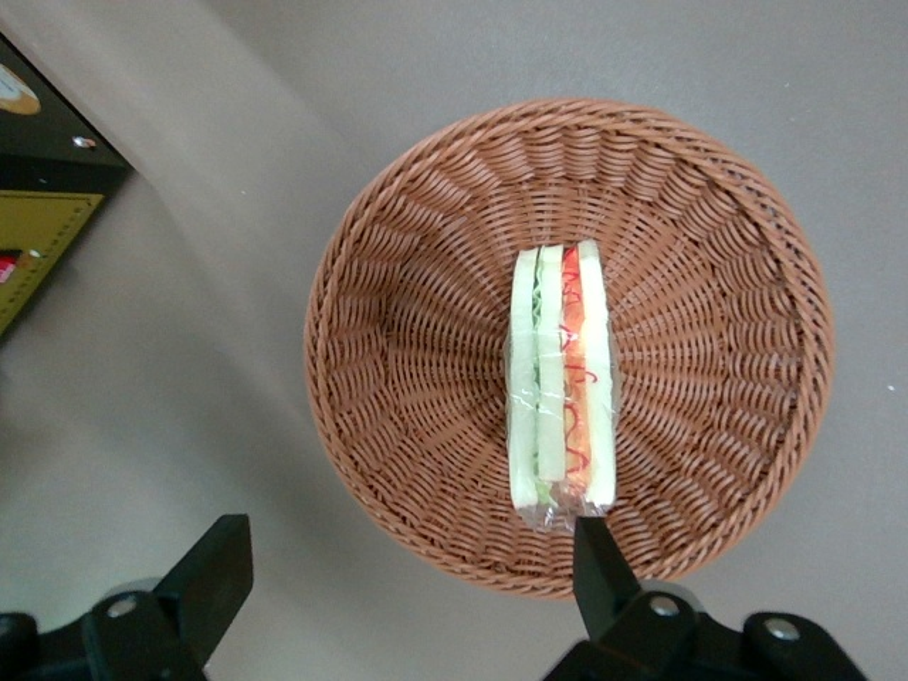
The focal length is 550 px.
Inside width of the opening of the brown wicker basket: 27.3 cm
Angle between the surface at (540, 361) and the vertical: 45 degrees
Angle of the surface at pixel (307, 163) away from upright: 90 degrees
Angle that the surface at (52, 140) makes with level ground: 90 degrees
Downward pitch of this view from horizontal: 75 degrees
